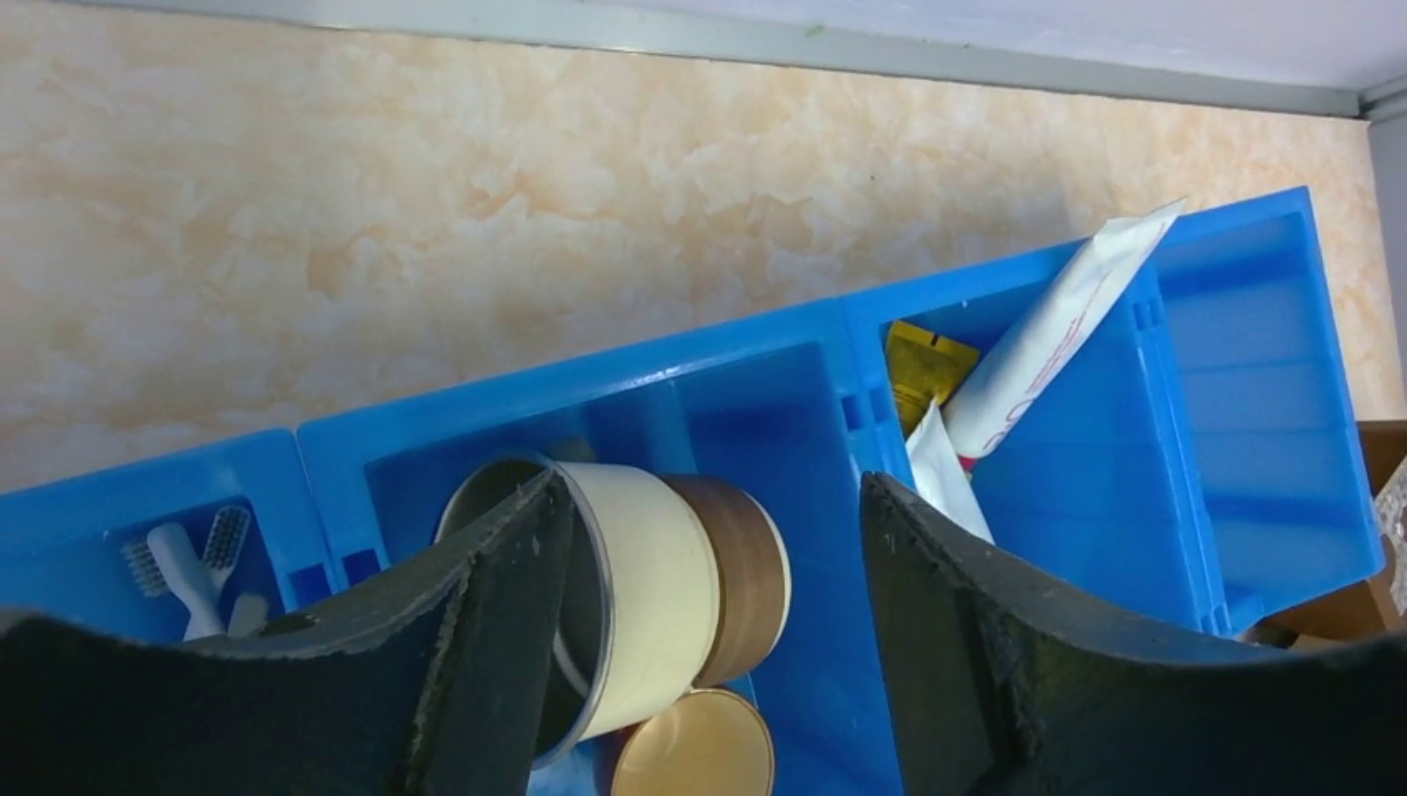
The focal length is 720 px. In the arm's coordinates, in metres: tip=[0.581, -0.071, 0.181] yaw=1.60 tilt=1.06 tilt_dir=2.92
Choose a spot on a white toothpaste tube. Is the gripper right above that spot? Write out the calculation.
White toothpaste tube: at (1017, 368)
Going straight down, the gripper lands at: (650, 492)
Gap right in the picture ≈ 0.173 m
Gap up in the picture ≈ 0.052 m
Picture right, in the arm's axes = (cos(yaw), sin(yaw)) = (cos(1.60), sin(1.60)) = (-0.029, 1.000)
Picture up, in the arm's axes = (-sin(yaw), cos(yaw)) = (-1.000, -0.029)
Move = gap right * picture right + gap up * picture up = 0.173 * (-0.029, 1.000) + 0.052 * (-1.000, -0.029) = (-0.057, 0.171) m
Goal = tip + move = (0.581, -0.071) + (-0.057, 0.171) = (0.524, 0.100) m
Length of the move = sqrt((-0.057)^2 + 0.171^2) = 0.180 m
Lined up (within 0.02 m)? 0.180 >= 0.02, so no
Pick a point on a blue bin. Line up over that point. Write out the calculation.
Blue bin: at (70, 521)
Going straight down, the gripper lands at: (650, 492)
Gap right in the picture ≈ -0.118 m
Gap up in the picture ≈ -0.006 m
Picture right, in the arm's axes = (cos(yaw), sin(yaw)) = (cos(1.60), sin(1.60)) = (-0.029, 1.000)
Picture up, in the arm's axes = (-sin(yaw), cos(yaw)) = (-1.000, -0.029)
Move = gap right * picture right + gap up * picture up = -0.118 * (-0.029, 1.000) + (-0.006) * (-1.000, -0.029) = (0.009, -0.118) m
Goal = tip + move = (0.581, -0.071) + (0.009, -0.118) = (0.590, -0.189) m
Length of the move = sqrt(0.009^2 + (-0.118)^2) = 0.118 m
Lined up before moving (within 0.02 m)? 0.118 >= 0.02, so no
